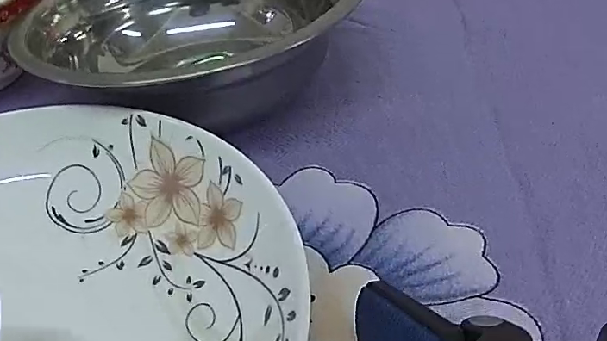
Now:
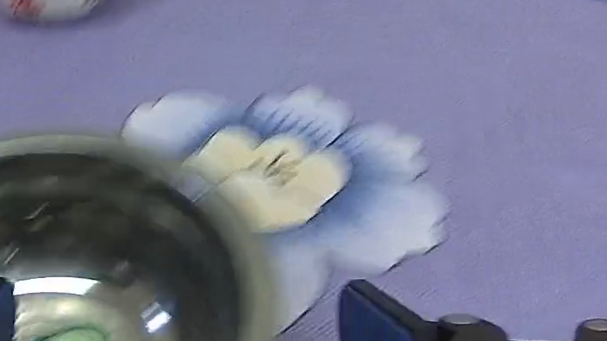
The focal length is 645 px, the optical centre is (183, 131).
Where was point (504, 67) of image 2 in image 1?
[562, 88]
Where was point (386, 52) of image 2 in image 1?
[407, 89]
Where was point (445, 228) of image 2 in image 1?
out of view
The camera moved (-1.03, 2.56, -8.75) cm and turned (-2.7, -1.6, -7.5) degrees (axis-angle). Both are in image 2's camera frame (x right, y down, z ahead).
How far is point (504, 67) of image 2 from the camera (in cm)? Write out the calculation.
In image 1: (562, 88)
Lens distortion: too large to triangulate
Depth ≈ 30.4 cm
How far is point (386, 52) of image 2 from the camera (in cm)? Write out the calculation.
In image 1: (407, 89)
Lens distortion: too large to triangulate
Depth ≈ 32.7 cm
